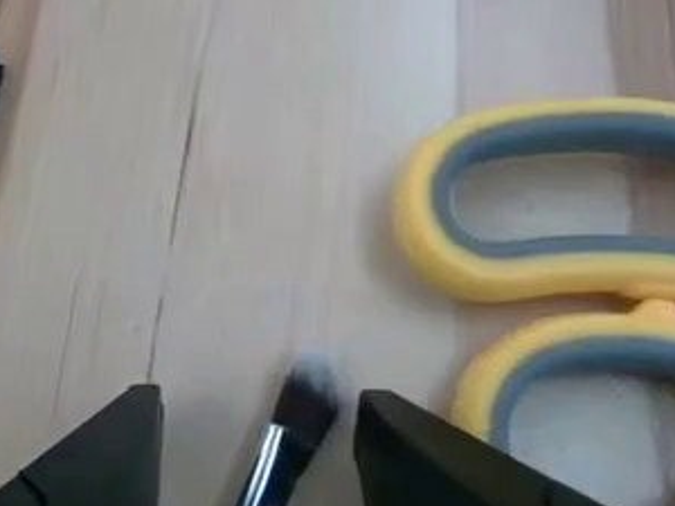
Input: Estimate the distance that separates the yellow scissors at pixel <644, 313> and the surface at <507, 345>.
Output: Looks like 0.020 meters.
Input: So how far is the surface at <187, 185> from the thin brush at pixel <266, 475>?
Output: Around 0.045 meters, point to point.
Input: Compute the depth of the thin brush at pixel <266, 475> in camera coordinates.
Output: The camera is 0.097 meters from the thin brush at pixel <266, 475>.
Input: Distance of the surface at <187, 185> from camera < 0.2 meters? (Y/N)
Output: Y.
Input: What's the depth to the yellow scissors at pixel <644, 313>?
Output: 0.110 meters, roughly.
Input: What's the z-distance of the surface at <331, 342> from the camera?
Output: Around 0.107 meters.
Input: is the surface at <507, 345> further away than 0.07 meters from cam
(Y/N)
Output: Y.
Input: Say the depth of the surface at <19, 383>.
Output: It's about 0.097 meters away.
